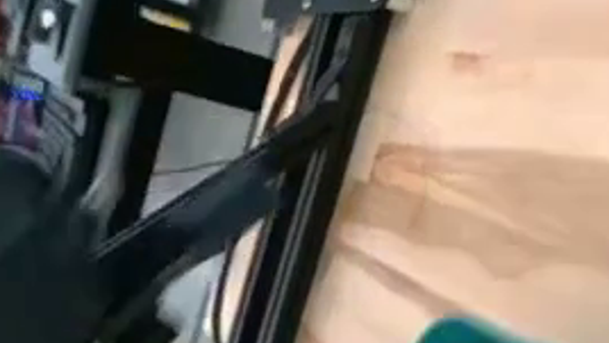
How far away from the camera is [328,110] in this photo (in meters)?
0.532

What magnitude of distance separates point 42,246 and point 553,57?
29.3cm

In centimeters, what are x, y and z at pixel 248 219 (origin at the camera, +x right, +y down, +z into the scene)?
(-1.9, 1.6, 24.3)

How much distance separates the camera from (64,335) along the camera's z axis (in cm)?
18.5

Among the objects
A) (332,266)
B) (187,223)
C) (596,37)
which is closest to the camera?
(187,223)

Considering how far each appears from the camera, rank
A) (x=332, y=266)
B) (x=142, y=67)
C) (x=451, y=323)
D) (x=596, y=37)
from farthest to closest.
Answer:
1. (x=142, y=67)
2. (x=332, y=266)
3. (x=596, y=37)
4. (x=451, y=323)

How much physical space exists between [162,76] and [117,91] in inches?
2.69

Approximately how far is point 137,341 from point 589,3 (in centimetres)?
27.6

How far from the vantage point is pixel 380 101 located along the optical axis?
0.527m

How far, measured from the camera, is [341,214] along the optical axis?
1.762ft

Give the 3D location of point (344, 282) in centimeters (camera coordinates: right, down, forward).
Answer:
(2.6, 7.7, 51.2)

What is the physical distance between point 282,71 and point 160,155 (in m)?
0.370

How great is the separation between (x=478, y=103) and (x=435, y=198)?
0.059 metres

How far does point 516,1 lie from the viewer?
42.9 cm

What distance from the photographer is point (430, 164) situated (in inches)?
18.09

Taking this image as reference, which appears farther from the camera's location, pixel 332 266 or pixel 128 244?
pixel 332 266

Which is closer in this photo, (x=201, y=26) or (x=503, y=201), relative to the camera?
(x=503, y=201)

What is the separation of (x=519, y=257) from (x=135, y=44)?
0.690 meters

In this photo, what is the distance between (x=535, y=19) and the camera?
0.413 metres

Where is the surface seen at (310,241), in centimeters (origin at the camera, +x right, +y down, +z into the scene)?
(0.3, 5.3, 54.8)

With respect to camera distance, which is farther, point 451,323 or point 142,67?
point 142,67

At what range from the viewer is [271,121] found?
2.190 ft

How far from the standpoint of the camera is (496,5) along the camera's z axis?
0.444 metres
